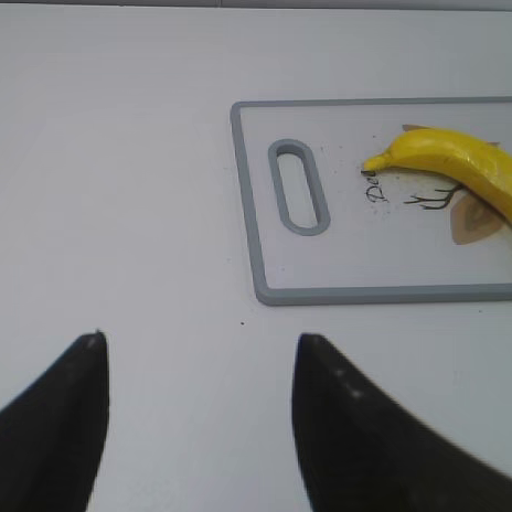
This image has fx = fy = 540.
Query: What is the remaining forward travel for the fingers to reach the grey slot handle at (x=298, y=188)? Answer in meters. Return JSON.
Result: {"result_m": 0.346}
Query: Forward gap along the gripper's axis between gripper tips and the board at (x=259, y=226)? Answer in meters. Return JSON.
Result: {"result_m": 0.304}
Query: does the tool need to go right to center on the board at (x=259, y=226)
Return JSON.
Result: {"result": true}
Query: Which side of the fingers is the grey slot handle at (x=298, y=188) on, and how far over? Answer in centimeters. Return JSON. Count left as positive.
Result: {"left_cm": -8.8}
